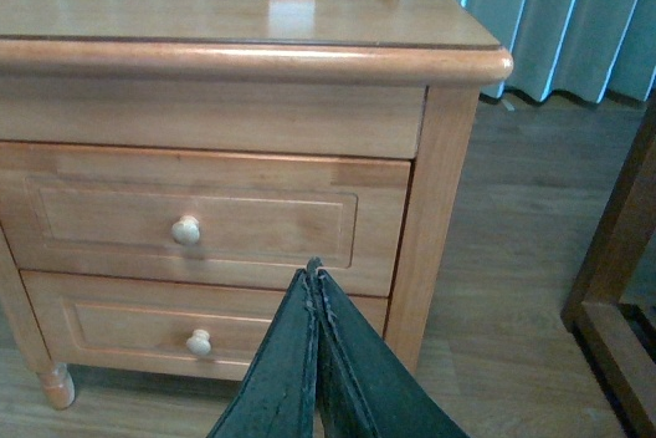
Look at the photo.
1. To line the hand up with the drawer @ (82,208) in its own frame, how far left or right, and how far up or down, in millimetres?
The gripper should go 170 millimetres to the left and 186 millimetres down.
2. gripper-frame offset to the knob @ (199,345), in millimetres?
Using the gripper's own axes, the move from the fingertips to the knob @ (199,345) is 71 millimetres to the left, 342 millimetres down and 275 millimetres forward.
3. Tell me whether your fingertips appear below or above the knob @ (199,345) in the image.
In the image, the fingertips are above the knob @ (199,345).
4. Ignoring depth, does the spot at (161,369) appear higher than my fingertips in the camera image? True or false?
False.
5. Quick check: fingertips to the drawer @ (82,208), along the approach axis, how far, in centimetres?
About 29.6 centimetres.
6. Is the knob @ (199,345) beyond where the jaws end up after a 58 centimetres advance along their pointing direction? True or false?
False.
